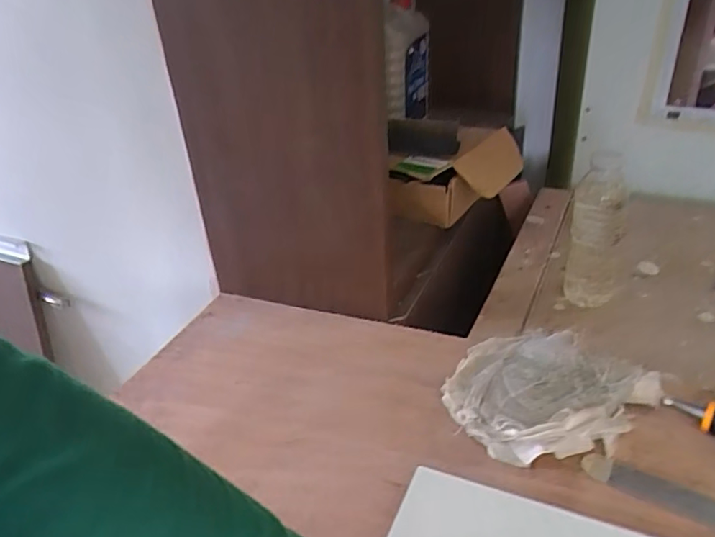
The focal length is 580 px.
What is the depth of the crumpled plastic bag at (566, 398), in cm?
55.2
